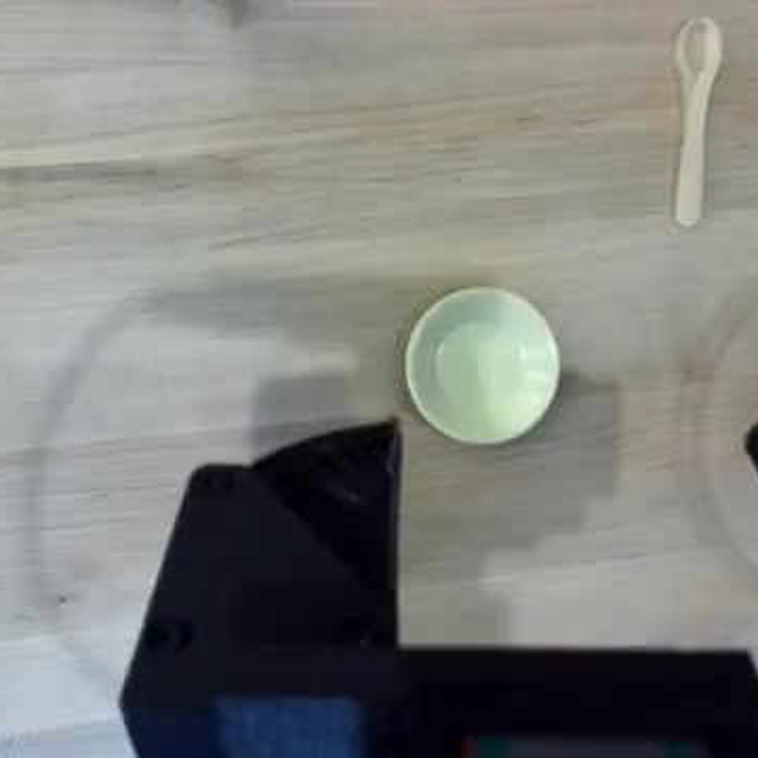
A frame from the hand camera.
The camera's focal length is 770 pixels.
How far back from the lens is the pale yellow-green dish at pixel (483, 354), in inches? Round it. Estimated at 16 inches.
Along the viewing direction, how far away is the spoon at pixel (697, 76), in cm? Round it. It's 41 centimetres away.
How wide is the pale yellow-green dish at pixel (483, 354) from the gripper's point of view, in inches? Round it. I'd put it at 3 inches.
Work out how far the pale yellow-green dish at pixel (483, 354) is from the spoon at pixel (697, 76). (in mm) About 190 millimetres.
